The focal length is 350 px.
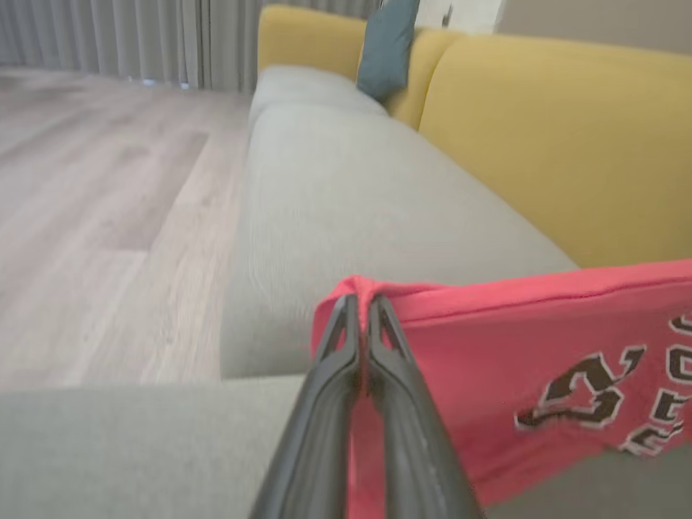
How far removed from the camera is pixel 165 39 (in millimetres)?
2909

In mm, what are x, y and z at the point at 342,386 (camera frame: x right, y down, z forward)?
(-1, 26, 72)

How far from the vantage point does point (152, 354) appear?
71.3cm

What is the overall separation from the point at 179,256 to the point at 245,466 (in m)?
0.912

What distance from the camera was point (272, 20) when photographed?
2238 mm

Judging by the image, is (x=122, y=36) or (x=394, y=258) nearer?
(x=394, y=258)

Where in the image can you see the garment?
(548, 360)

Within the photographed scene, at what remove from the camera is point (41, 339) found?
0.702 metres

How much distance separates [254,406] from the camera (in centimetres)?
25.1

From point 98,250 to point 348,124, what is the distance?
78.4cm

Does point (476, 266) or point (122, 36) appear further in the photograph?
point (122, 36)

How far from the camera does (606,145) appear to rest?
59.0cm

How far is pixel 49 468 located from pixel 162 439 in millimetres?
60

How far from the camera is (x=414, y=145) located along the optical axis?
40.21 inches

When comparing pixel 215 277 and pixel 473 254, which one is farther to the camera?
pixel 215 277

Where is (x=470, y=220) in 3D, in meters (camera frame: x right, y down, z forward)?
(0.212, -0.065, 0.594)

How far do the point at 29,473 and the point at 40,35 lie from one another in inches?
151.89

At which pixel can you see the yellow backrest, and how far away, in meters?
(620, 145), 0.562 meters

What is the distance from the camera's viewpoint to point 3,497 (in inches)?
6.98
